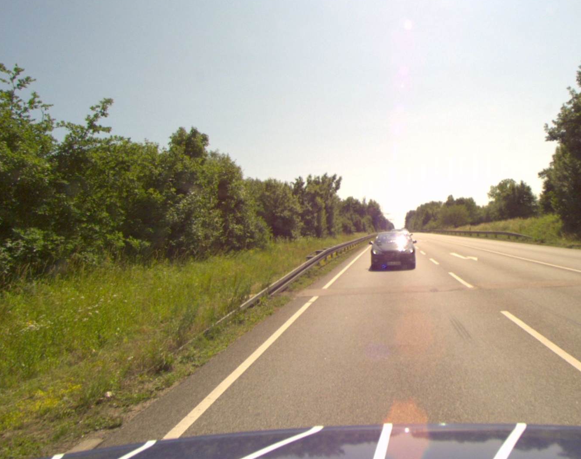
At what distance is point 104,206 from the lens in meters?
11.0

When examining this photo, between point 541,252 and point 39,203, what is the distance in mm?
18854

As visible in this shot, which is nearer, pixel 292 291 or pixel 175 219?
pixel 292 291

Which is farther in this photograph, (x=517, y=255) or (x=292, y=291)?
(x=517, y=255)

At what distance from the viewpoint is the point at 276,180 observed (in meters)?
30.5

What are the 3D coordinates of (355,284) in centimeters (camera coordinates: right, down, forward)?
(202, 163, 1161)

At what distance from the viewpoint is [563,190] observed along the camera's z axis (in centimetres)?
2661

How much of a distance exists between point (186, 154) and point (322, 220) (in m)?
21.7

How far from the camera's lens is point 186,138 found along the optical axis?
1625 cm

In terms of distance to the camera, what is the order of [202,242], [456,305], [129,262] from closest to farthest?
[456,305] < [129,262] < [202,242]

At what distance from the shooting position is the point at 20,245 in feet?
28.7

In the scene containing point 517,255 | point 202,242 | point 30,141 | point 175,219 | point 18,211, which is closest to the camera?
point 30,141

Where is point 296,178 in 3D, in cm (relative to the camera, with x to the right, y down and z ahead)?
(93, -438, 3502)

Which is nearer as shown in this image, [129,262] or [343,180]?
[129,262]

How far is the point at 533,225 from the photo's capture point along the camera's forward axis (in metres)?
33.0

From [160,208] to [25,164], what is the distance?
15.6 feet

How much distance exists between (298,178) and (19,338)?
98.8ft

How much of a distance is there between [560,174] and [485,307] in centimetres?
2638

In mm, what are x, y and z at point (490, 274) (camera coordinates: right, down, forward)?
(6358, 1430, 11393)

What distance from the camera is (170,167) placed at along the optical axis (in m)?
14.4

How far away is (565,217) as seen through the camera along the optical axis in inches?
1032

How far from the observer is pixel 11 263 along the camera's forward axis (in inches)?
322

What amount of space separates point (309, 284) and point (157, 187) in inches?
276
